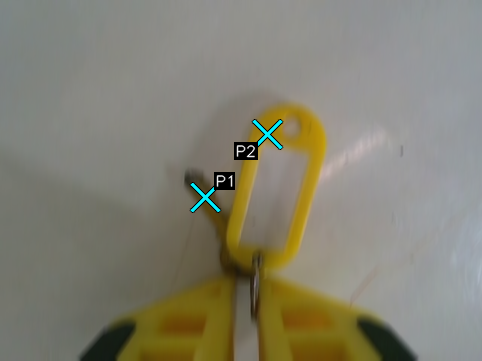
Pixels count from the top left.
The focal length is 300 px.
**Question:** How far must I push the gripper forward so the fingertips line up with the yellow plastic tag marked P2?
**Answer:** approximately 0.9 cm

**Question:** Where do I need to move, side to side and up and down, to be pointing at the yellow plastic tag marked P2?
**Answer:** right by 0.6 cm, up by 4.8 cm

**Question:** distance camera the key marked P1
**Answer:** approximately 8.4 cm

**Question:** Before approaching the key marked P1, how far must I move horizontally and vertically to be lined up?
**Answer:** left by 1.2 cm, up by 3.1 cm

